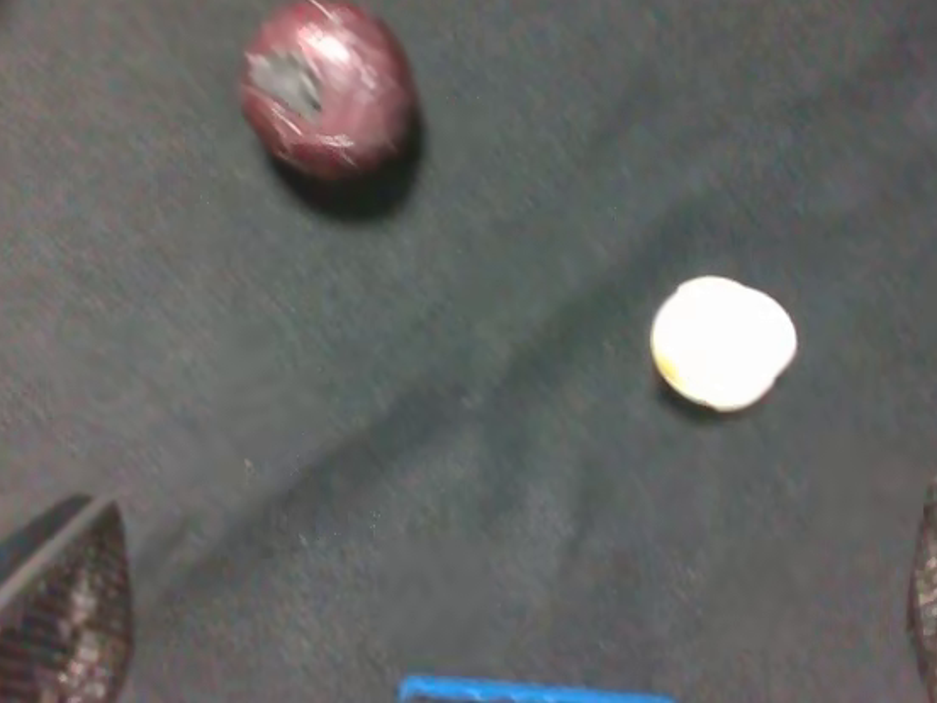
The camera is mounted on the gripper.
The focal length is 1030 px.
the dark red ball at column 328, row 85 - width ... 5.8 cm
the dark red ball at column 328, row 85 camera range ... 33.7 cm
